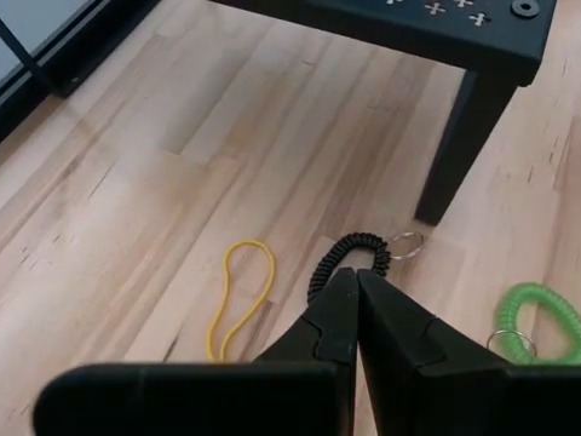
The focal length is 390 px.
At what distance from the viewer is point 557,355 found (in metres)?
0.20

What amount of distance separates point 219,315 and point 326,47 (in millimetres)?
234

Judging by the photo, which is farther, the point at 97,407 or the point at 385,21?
the point at 385,21

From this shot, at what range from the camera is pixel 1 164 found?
301mm

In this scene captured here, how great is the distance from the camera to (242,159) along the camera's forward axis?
11.14 inches

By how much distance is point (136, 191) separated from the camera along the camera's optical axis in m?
0.28

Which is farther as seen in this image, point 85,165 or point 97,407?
point 85,165

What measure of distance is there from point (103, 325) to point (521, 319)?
0.789ft

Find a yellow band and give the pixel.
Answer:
(239, 297)

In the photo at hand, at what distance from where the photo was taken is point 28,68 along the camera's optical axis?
299 mm

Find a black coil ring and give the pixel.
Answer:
(347, 252)

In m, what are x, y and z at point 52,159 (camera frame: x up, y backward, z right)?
(0.043, -0.299, -0.173)

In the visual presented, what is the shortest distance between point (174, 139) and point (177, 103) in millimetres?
36

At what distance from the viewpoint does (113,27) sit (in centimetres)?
35.9

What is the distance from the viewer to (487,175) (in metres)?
0.26

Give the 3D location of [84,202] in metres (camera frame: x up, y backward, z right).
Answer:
(0.010, -0.278, -0.140)

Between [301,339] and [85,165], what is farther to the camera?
[85,165]

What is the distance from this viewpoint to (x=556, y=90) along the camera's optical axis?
0.29 metres

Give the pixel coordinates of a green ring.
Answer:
(542, 327)

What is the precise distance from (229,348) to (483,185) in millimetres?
192
